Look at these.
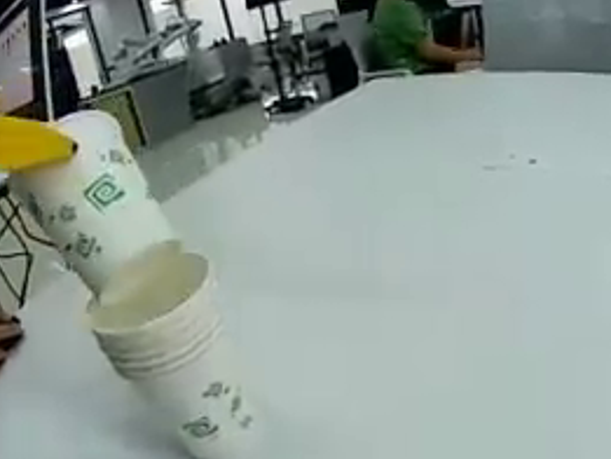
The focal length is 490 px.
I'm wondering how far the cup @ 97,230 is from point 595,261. About 14.4 inches
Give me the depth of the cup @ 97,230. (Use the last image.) About 9.0 inches
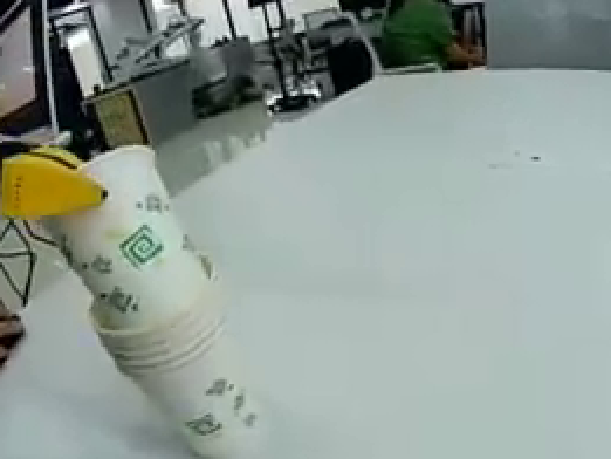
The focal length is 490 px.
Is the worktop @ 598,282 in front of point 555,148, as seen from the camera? Yes
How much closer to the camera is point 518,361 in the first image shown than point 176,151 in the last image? 156.3 inches
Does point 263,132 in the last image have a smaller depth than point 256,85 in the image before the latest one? Yes
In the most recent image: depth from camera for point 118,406 About 13.4 inches
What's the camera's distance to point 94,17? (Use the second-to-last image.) About 215.6 inches
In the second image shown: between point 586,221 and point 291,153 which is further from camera Point 291,153
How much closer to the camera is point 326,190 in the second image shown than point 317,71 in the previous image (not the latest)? 164.7 inches
